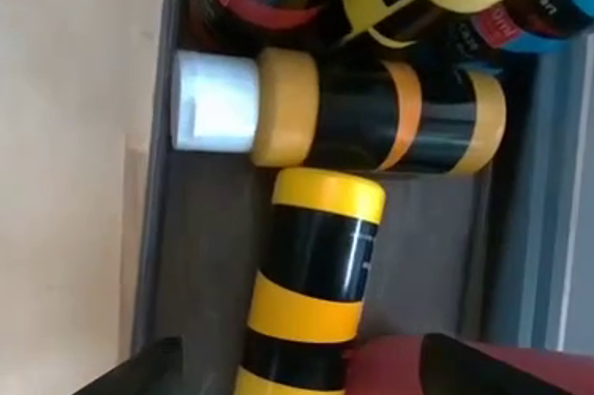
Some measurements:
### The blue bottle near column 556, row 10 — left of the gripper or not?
No

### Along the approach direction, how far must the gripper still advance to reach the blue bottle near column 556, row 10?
4.5 centimeters.

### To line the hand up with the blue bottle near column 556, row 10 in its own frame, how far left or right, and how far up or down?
6.3 centimeters to the right, 7.1 centimeters up.

